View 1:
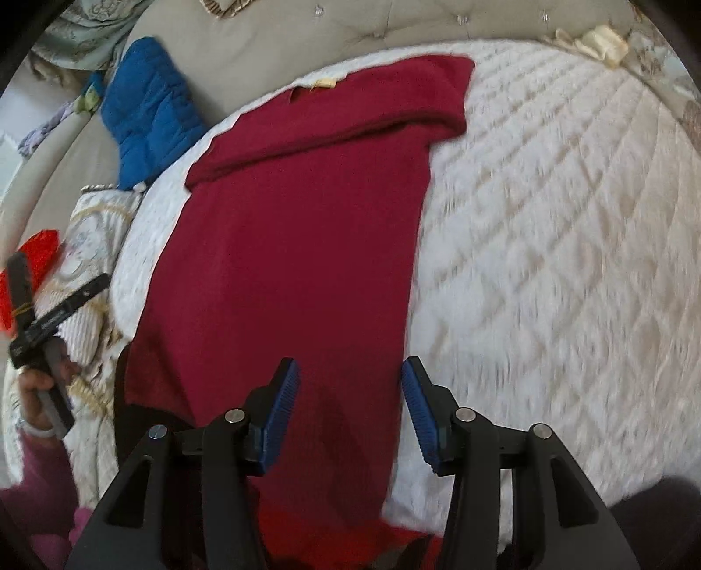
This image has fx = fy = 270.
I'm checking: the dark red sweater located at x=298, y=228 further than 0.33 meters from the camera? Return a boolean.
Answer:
False
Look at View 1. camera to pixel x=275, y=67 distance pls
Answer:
About 0.426 meters.
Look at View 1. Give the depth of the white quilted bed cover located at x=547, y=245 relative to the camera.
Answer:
About 0.121 meters.
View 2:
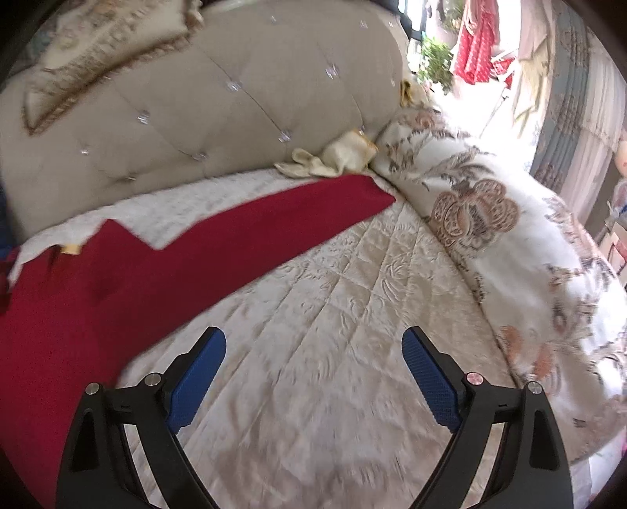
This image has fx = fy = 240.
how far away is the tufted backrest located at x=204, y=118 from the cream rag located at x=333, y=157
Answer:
About 0.228 meters.
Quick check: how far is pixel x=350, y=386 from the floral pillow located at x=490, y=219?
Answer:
About 0.252 meters.
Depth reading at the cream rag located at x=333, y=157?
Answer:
About 0.377 meters.
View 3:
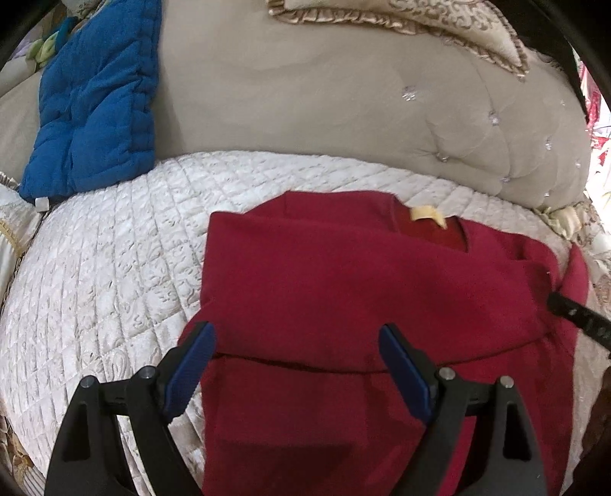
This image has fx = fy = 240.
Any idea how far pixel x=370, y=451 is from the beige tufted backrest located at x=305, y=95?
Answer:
About 0.423 meters.
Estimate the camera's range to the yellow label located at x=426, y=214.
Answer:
About 0.232 meters.
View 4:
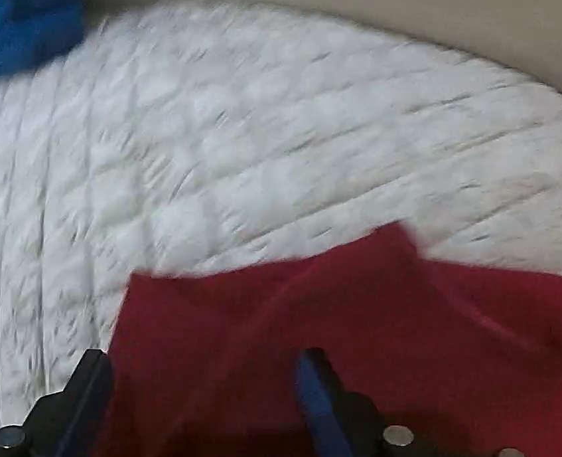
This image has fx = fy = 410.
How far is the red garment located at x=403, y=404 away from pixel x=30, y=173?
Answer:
About 0.237 meters.
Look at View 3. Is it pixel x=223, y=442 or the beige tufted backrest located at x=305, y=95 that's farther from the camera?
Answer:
The beige tufted backrest located at x=305, y=95.
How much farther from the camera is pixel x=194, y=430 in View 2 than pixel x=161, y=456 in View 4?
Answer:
0.021 meters.
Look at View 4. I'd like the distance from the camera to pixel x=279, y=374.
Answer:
About 0.119 meters.
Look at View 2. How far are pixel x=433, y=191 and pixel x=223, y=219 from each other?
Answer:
About 0.286 meters.
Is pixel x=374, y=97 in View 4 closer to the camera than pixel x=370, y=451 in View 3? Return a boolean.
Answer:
False
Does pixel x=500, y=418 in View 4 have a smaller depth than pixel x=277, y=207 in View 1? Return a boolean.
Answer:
True
